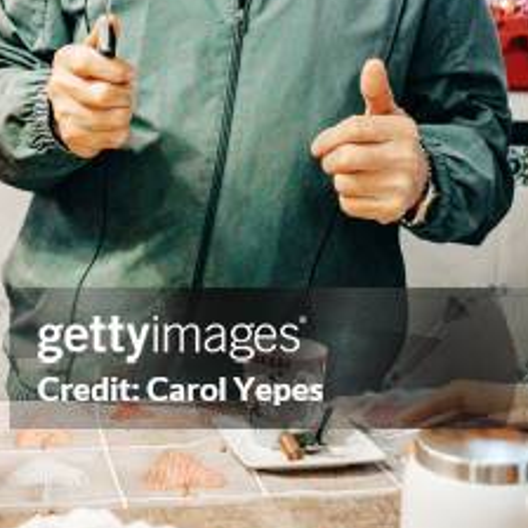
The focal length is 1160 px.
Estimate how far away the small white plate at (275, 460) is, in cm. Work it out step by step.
Endpoints: (228, 452), (382, 449)
Physical span ≈ 12.0 cm
Span in the image = √((382 - 228)² + (452 - 449)²) = 154 px
Distance from the camera = focal length × physical span / span in the image = 1160 × 12.0 / 154 = 90.4 cm
